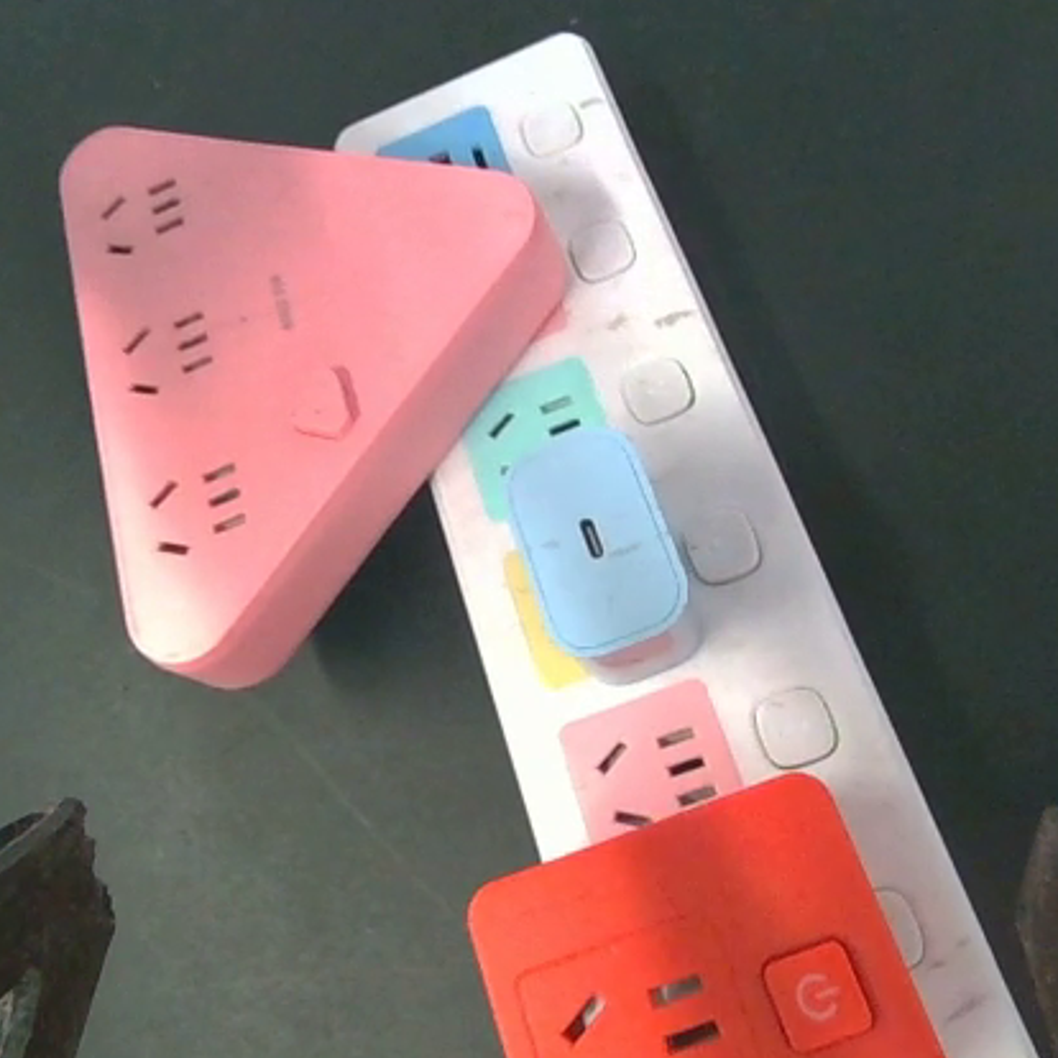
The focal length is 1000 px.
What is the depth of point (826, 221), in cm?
27.1
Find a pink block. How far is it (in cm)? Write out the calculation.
Pixel: (302, 315)
Edge pixels: (260, 680), (322, 152)
Size in pixels = sqrt((322 - 260)^2 + (680 - 152)^2) = 532 px
True size ≈ 12.7 cm
Depth = focal length * true size / size in pixels = 1000 * 12.7 / 532 = 23.9 cm
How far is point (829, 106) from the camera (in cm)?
28.2
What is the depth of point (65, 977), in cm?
8.9
